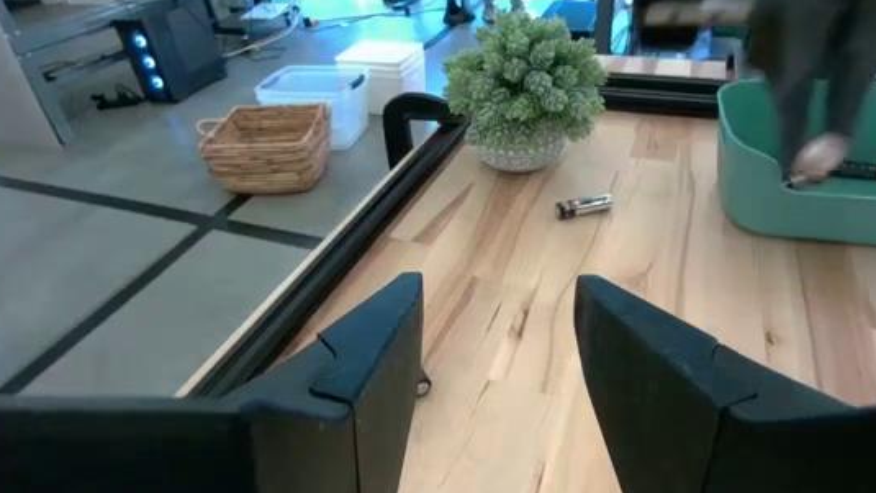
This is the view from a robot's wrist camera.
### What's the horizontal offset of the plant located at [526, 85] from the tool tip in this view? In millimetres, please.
48 mm right.

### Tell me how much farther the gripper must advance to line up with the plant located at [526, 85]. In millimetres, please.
361 mm.

